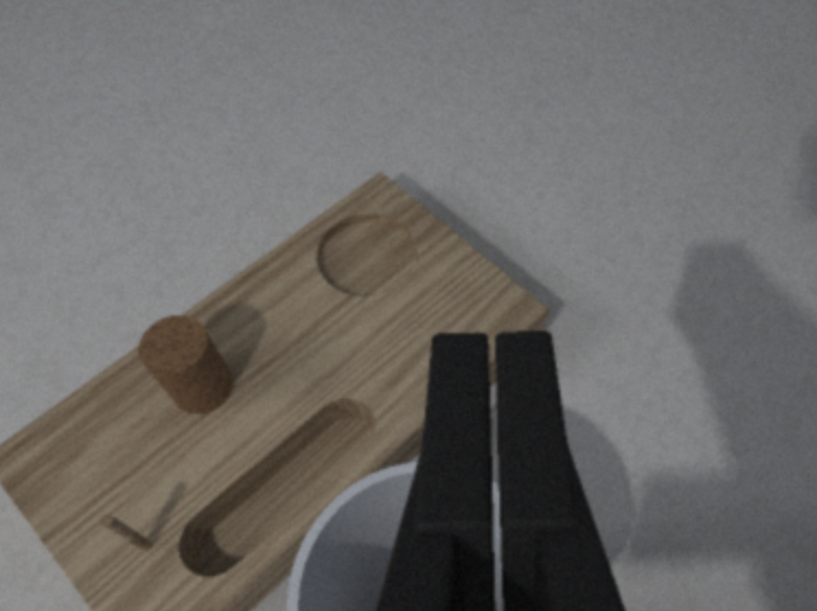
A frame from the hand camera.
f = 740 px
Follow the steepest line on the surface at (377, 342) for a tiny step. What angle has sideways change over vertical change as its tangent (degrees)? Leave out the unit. 90
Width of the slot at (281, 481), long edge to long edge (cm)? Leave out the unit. 2.5
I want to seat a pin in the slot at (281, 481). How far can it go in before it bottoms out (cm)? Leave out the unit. 2.1
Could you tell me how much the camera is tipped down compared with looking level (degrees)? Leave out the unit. 59
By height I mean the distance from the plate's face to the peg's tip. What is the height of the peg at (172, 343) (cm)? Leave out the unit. 3.8
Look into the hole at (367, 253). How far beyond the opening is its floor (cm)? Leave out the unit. 0.6
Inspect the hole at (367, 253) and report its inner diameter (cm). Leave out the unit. 4.6
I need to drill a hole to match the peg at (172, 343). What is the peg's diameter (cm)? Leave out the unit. 2.5
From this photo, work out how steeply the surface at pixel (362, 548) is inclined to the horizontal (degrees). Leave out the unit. 83
